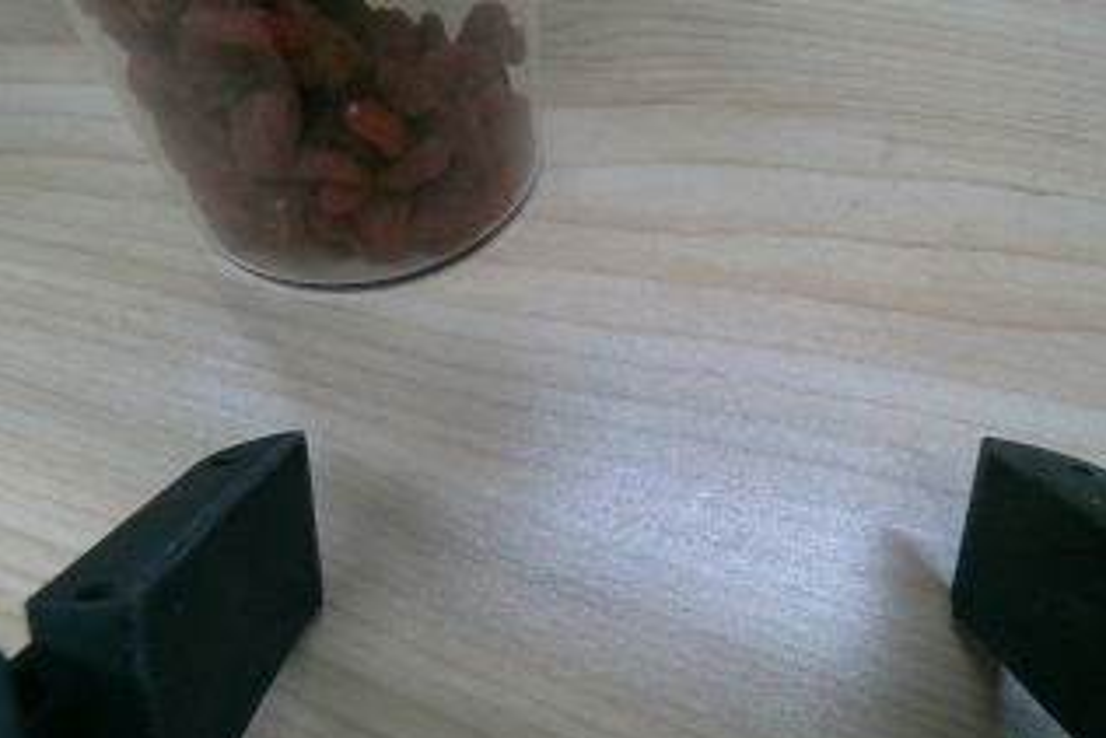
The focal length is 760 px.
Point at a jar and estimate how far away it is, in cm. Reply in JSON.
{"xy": [337, 120], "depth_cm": 9.9}
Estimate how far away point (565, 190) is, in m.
0.134
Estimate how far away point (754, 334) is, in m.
0.119
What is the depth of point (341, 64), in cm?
9.3
